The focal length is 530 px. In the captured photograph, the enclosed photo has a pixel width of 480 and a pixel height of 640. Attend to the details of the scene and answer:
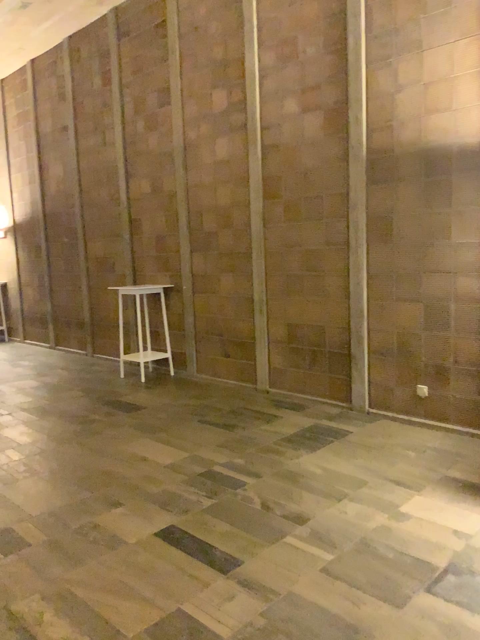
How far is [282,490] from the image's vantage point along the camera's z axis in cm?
344

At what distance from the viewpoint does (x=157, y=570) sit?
2613 millimetres

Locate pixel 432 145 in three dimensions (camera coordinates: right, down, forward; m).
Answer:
(1.55, -1.34, 4.25)

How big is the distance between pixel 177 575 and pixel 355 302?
3.04 metres

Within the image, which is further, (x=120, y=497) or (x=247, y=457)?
(x=247, y=457)

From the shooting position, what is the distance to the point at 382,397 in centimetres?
486

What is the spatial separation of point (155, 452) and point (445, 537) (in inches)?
86.5

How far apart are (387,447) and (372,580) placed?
171 centimetres

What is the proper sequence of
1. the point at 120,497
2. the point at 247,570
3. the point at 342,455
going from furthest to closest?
the point at 342,455 > the point at 120,497 > the point at 247,570

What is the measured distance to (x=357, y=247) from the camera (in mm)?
4832

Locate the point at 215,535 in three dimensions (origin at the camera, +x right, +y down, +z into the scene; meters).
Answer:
(-0.13, 1.22, 2.91)

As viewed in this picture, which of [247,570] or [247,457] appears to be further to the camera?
[247,457]

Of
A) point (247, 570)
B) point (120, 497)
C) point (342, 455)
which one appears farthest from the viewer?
point (342, 455)

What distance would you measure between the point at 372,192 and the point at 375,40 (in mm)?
1262

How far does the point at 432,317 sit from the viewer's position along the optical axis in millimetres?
4418

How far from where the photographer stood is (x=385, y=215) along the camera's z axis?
463cm

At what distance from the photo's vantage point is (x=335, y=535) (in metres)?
2.87

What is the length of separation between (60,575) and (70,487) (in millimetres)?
1005

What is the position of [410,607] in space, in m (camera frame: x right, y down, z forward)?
(0.74, 1.27, 2.28)

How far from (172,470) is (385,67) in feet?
12.1

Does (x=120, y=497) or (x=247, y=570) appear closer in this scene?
(x=247, y=570)

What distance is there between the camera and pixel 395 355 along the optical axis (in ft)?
15.5

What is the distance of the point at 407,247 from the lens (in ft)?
14.8
